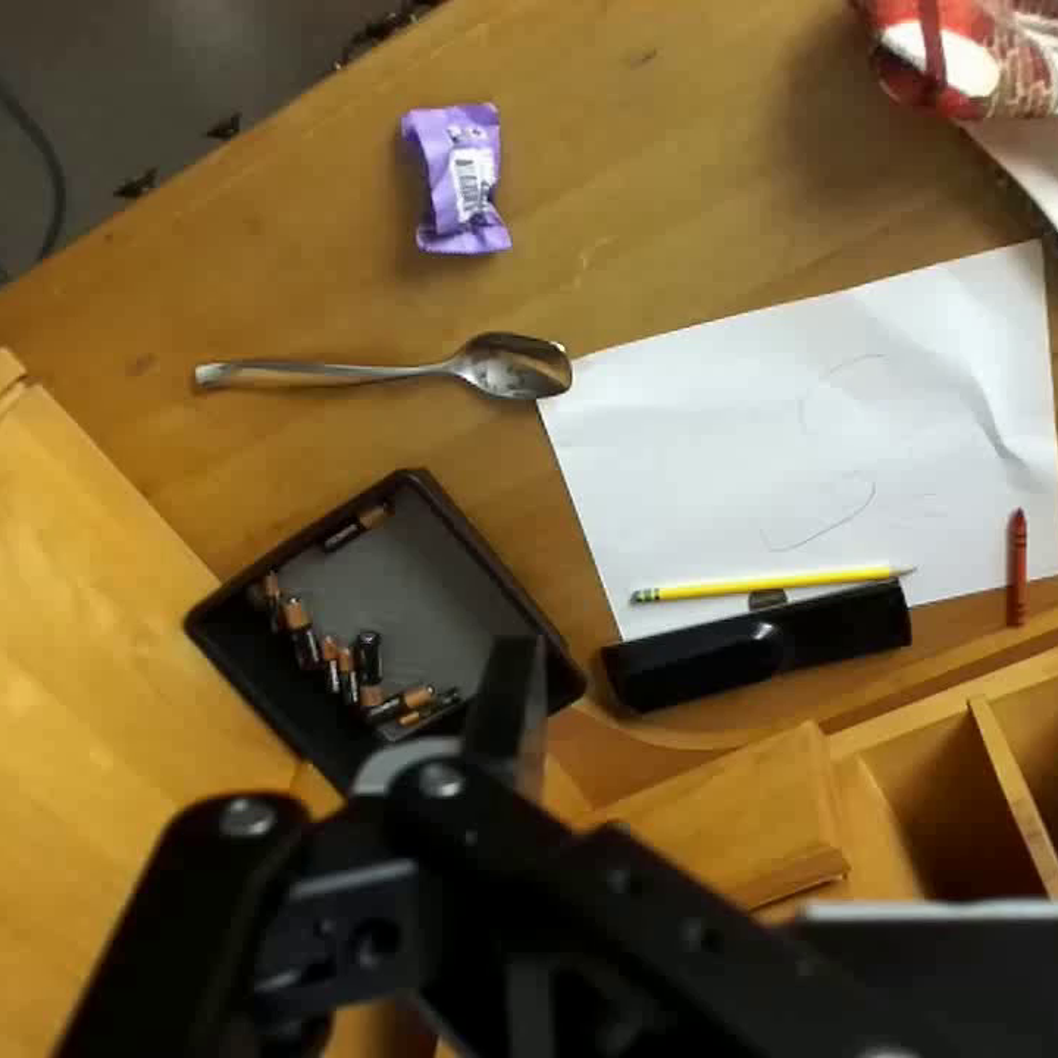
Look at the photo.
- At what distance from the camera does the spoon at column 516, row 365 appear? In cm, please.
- 57.6 cm
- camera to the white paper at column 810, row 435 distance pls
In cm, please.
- 62.1 cm
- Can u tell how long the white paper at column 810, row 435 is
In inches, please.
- 11.0 in
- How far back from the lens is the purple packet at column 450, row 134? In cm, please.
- 50.6 cm
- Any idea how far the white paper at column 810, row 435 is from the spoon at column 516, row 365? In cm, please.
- 17.3 cm
